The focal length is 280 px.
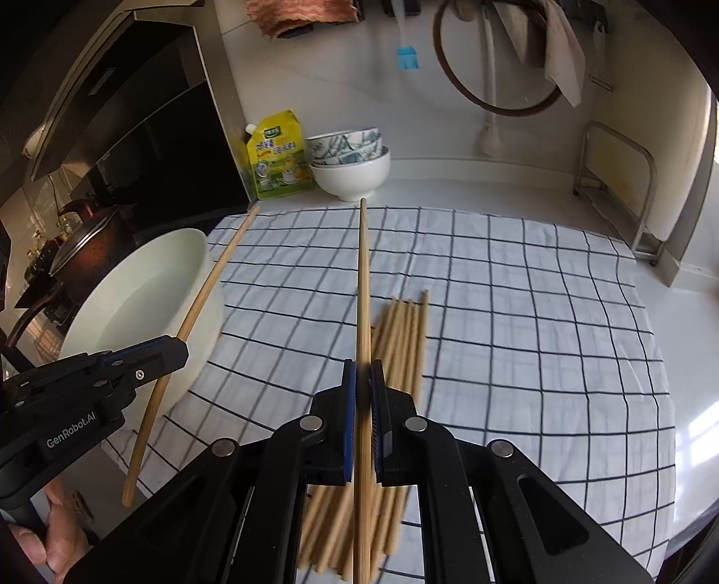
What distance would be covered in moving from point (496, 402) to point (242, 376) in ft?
0.73

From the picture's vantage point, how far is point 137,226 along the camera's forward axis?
23.82 inches

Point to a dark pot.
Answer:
[90, 238]

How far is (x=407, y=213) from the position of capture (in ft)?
1.16

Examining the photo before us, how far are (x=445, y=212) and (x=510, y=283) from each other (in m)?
0.13

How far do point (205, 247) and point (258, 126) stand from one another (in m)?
0.35

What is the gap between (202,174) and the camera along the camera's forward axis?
18.27 inches

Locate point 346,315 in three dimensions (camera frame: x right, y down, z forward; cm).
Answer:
(-1.4, 0.8, 27.1)

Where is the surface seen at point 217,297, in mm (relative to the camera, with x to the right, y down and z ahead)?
(-155, -10, 271)

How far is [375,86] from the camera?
14.46 inches

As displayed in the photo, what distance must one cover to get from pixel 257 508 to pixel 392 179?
0.53 m

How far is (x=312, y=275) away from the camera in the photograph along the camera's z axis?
322 millimetres

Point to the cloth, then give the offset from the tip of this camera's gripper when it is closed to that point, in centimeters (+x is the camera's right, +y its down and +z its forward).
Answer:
(517, 315), offset (15.1, -2.8, 10.8)

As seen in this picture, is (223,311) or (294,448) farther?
(223,311)

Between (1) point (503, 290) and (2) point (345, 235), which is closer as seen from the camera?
(1) point (503, 290)

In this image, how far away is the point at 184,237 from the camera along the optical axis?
32.2 centimetres

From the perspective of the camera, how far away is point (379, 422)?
7.5 centimetres

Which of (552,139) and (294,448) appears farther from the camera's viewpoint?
(552,139)

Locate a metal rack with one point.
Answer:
(620, 180)

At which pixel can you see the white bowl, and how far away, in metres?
(135, 297), 0.333 metres

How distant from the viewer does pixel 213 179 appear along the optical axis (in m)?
0.47
